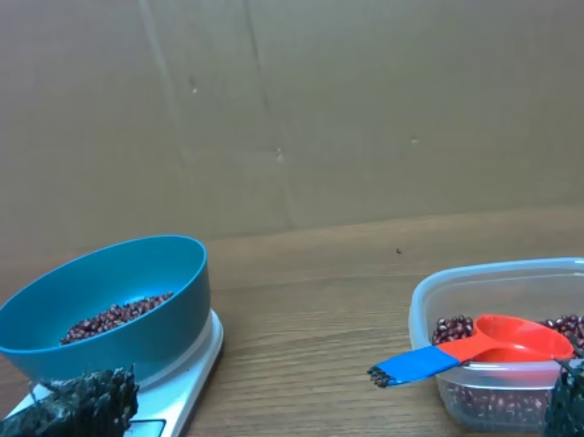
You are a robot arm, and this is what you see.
### how far do I still have to push forward to be even with the white scale at pixel 169,390
(A) 18.6 cm
(B) 12.3 cm
(A)

### How far would my fingertips travel in a straight line to get to the blue bowl at pixel 149,266?
(A) 38.4 cm
(B) 23.3 cm
(A)

### In gripper coordinates, how is the container at pixel 496,394 offset from the fingertips?
(A) right 9.1 cm, down 12.2 cm and forward 12.3 cm
(B) left 9.1 cm, down 12.2 cm and forward 12.3 cm
(C) left 9.1 cm, up 12.2 cm and forward 12.3 cm
(D) right 9.1 cm, up 12.2 cm and forward 12.3 cm
(A)

